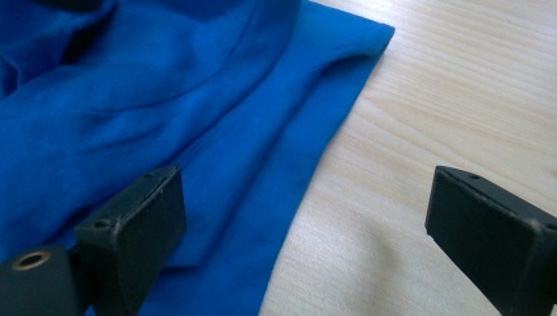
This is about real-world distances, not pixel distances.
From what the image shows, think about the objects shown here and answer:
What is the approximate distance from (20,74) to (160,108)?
0.067m

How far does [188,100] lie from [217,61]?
0.031 meters

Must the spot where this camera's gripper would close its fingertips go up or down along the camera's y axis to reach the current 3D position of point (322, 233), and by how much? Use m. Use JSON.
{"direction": "down", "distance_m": 0.024}

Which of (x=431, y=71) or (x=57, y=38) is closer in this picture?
(x=57, y=38)

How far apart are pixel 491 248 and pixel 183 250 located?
0.090 metres

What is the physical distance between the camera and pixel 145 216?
67mm

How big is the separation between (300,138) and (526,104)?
0.131m

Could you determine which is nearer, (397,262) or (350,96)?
(397,262)

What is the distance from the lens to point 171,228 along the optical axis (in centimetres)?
8.0

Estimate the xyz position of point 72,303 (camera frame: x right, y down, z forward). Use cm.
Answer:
(-3.3, 2.4, 4.6)

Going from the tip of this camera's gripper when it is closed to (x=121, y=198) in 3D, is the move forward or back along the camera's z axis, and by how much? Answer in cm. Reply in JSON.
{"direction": "back", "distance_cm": 4.3}

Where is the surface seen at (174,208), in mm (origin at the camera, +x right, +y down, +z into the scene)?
(-30, 14, 81)

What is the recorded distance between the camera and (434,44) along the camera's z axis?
17.9cm

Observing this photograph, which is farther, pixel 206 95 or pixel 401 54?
pixel 401 54

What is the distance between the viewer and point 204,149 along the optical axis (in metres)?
0.117

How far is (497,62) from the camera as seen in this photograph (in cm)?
17.4

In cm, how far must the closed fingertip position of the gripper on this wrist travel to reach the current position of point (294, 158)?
1.9

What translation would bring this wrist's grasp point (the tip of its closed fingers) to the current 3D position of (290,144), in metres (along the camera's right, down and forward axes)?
(-0.003, -0.013, 0.018)

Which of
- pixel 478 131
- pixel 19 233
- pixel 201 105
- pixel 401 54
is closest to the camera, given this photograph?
pixel 19 233

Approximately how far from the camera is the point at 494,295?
64mm

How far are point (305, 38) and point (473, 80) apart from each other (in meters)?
0.101

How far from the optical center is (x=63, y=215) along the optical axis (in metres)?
0.097

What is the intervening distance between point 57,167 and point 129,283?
0.067 meters

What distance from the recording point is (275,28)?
15.9 centimetres

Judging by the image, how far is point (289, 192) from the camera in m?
0.122

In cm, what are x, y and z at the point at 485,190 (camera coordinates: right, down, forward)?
(5.0, 0.8, 6.8)

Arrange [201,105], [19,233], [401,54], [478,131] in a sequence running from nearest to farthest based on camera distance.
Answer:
[19,233]
[201,105]
[478,131]
[401,54]
